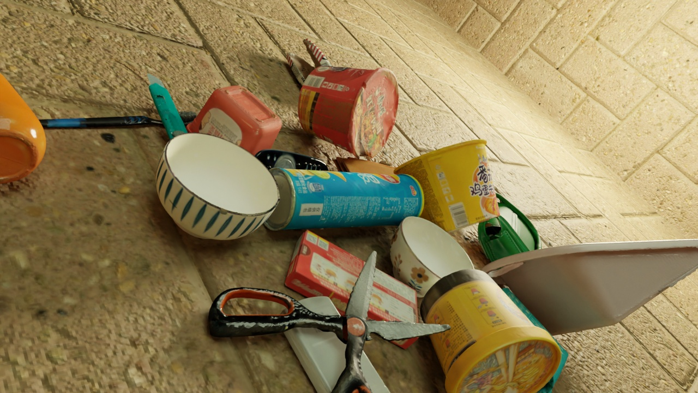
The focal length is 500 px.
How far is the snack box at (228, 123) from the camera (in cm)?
58.9
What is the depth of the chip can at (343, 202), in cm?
60.9
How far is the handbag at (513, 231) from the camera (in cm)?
81.7
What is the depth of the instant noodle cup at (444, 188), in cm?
71.3
